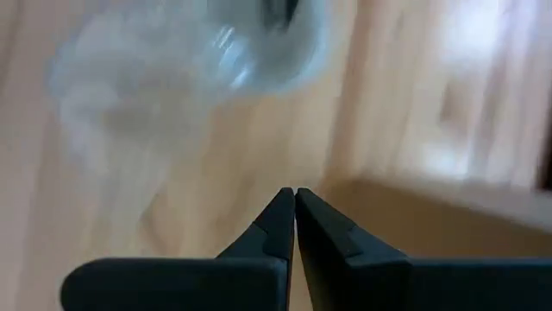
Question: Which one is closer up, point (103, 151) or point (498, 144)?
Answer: point (103, 151)

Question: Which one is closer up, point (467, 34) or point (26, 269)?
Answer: point (26, 269)

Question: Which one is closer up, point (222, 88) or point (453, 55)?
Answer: point (222, 88)

